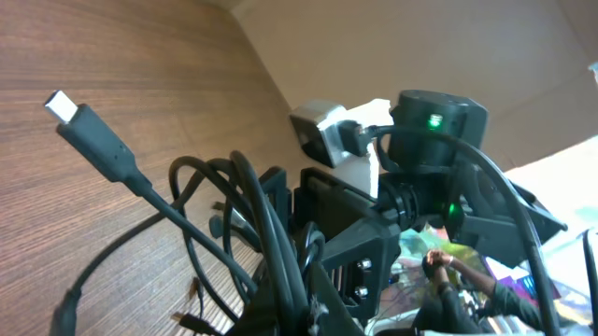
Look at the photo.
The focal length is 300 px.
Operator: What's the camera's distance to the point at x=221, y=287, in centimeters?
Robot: Approximately 39.2 centimeters.
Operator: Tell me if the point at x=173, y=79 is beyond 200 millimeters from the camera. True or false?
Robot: True
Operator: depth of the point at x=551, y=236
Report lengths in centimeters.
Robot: Approximately 24.5 centimeters.
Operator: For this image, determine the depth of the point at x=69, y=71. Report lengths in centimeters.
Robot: 35.5 centimeters from the camera.
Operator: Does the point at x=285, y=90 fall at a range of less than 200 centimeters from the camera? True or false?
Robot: True
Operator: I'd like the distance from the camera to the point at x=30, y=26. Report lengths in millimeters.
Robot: Around 341 millimeters.
